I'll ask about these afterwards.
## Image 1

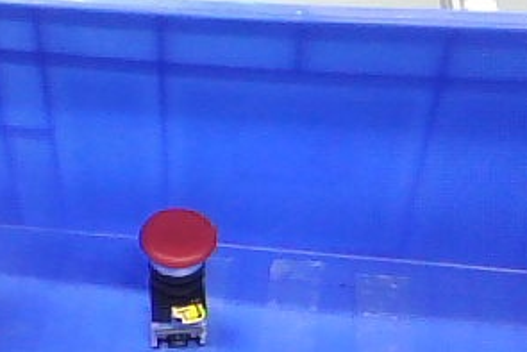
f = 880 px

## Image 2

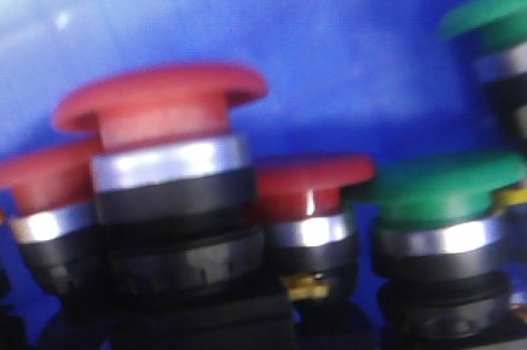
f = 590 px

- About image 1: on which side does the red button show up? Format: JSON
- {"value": "left"}
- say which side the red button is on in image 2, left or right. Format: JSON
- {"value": "left"}
